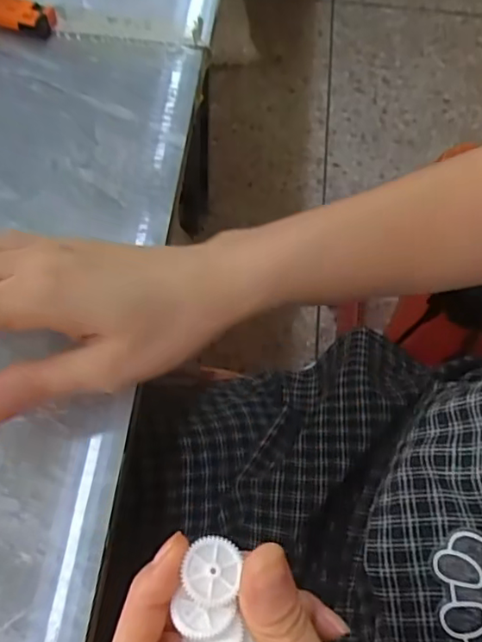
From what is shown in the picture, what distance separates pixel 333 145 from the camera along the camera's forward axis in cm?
141.8

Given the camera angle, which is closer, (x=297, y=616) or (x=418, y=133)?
(x=297, y=616)

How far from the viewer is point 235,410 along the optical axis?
39.9 centimetres

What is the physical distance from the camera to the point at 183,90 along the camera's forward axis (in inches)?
14.76

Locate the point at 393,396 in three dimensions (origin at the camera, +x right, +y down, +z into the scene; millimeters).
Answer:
(100, 50, 385)

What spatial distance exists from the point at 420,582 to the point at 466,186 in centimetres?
19.8

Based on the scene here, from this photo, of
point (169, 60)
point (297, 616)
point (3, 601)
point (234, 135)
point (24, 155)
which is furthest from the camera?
point (234, 135)

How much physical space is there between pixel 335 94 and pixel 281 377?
49.28 inches

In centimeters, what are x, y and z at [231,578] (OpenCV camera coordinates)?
(-0.3, 8.9, 20.2)

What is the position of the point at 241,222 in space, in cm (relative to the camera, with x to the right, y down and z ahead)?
(0.1, -22.2, 129.1)

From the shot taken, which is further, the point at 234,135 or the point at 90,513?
the point at 234,135

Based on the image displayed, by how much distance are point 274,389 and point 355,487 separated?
0.097 m

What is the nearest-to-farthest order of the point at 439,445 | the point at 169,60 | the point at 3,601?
the point at 3,601
the point at 439,445
the point at 169,60

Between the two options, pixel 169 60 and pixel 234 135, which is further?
pixel 234 135

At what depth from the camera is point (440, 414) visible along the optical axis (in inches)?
10.76

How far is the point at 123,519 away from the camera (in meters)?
0.334

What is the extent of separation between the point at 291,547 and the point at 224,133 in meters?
1.199

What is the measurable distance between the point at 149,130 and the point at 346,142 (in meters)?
1.160

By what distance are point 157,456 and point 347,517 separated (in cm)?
12.4

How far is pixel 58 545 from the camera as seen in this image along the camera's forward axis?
251 mm

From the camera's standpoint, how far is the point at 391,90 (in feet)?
5.004

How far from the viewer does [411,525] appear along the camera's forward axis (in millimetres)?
267

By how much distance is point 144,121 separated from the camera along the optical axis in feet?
1.183
